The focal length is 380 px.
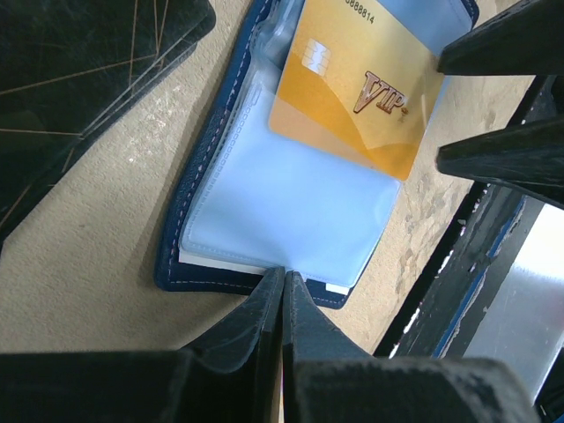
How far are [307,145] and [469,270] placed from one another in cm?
20.5

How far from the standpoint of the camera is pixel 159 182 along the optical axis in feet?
0.38

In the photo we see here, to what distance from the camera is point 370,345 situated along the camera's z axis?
22.4 cm

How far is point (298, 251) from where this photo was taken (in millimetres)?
149

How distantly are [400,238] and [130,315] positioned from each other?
14.4cm

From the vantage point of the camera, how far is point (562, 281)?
0.48 meters

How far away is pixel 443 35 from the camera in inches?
6.17

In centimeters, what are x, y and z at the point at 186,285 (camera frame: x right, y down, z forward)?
(-3.1, 2.4, 12.3)

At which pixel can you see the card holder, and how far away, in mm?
[167,264], 117 mm

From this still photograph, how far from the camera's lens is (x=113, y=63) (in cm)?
7.1

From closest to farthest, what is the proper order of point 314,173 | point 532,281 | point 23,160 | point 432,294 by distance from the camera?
point 23,160, point 314,173, point 432,294, point 532,281

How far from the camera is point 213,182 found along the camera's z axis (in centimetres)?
11.6

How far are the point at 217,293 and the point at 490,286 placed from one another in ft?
0.85

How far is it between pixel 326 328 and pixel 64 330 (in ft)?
0.25

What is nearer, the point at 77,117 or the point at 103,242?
the point at 77,117

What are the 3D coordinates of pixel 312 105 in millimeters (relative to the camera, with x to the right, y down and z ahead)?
(10, -35, 125)

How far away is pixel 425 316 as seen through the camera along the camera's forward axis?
252 millimetres

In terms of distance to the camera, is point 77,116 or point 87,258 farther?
point 87,258
